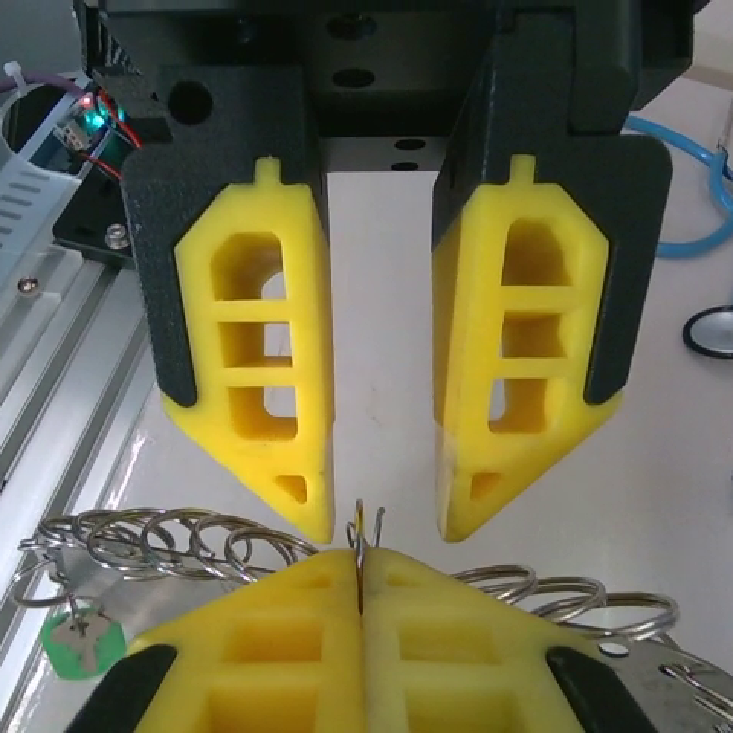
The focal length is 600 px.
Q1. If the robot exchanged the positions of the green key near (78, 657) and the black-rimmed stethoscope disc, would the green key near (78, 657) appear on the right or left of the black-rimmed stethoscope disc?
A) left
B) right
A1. B) right

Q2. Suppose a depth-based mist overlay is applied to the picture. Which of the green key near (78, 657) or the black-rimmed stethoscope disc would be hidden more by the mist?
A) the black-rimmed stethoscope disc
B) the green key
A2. A) the black-rimmed stethoscope disc

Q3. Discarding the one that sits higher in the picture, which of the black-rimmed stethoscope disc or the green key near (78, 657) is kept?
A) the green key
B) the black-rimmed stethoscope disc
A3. A) the green key

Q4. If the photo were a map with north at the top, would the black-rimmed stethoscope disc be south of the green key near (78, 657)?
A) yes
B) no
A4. B) no

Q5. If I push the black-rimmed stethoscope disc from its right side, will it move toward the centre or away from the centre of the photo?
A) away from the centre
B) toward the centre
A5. B) toward the centre

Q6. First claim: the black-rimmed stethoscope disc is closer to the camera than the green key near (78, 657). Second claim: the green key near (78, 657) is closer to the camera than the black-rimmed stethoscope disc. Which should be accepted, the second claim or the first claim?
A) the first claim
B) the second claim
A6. B) the second claim

